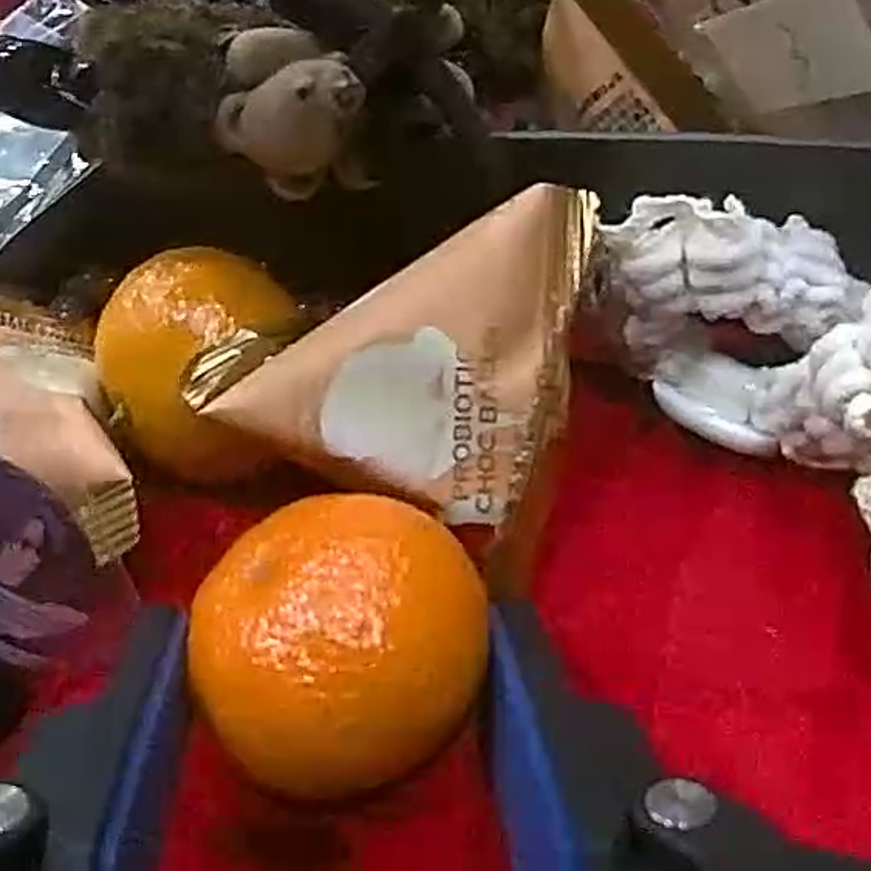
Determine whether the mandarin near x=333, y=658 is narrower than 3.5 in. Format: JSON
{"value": true}
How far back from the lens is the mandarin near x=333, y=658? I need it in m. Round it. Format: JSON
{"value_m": 0.10}
